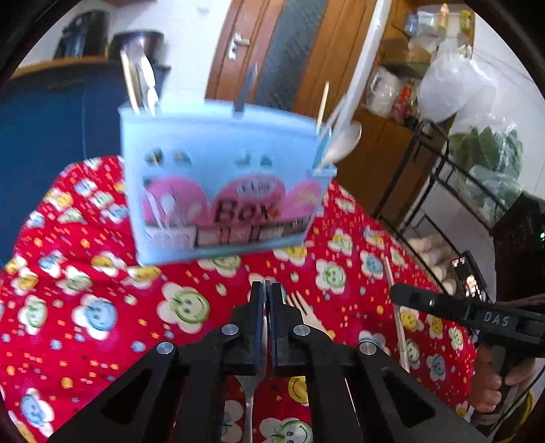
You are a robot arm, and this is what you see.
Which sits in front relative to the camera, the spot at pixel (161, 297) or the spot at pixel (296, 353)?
Looks like the spot at pixel (296, 353).
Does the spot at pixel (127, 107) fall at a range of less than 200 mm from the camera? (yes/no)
Yes.
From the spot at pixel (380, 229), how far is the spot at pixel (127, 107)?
They're about 392 mm apart.
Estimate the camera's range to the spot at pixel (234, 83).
I'd say 1021 mm.
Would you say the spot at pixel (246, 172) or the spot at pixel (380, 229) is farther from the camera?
My answer is the spot at pixel (380, 229).
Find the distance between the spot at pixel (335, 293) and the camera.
Close to 201 mm.
